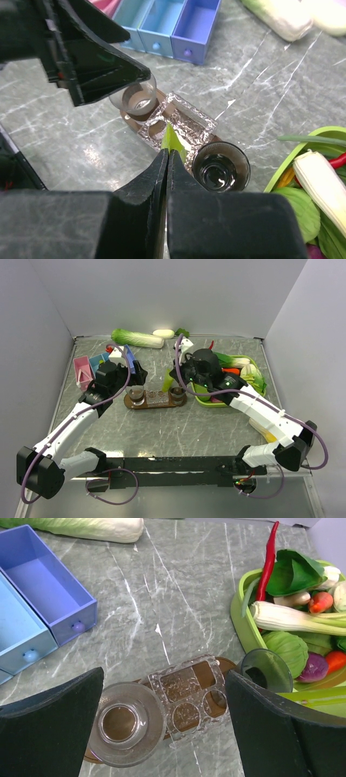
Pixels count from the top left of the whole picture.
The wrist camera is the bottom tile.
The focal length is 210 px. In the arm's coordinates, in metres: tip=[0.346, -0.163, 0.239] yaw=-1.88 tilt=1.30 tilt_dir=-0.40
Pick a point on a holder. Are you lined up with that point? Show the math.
Holder: at (186, 696)
Spot straight below the gripper: (138, 698)
Error right in the image ≈ 0.063 m
Error up in the image ≈ 0.009 m
Image right, in the arm's axes = (cos(yaw), sin(yaw)) = (cos(-1.88), sin(-1.88)) = (-0.304, -0.953)
Image up, in the arm's axes = (-sin(yaw), cos(yaw)) = (0.953, -0.304)
Move = error right * image right + error up * image up = 0.063 * (-0.304, -0.953) + 0.009 * (0.953, -0.304) = (-0.011, -0.063) m
New position = tip + move = (0.346, -0.163) + (-0.011, -0.063) = (0.335, -0.226) m
Distance to move = sqrt((-0.011)^2 + (-0.063)^2) = 0.064 m
Lined up (within 0.02 m)? 0.064 >= 0.02, so no
